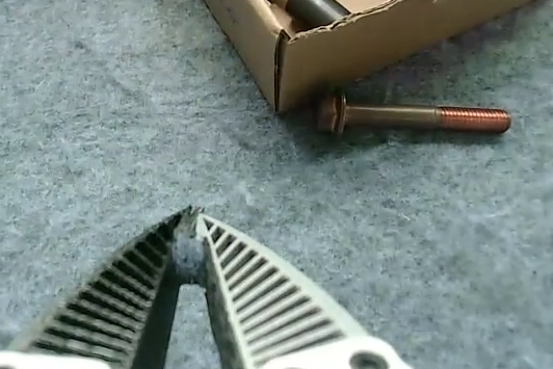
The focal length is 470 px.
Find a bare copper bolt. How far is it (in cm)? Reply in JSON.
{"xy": [337, 114], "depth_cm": 18.0}
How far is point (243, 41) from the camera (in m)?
0.19
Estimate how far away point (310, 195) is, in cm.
18.2
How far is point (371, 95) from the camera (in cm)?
19.9
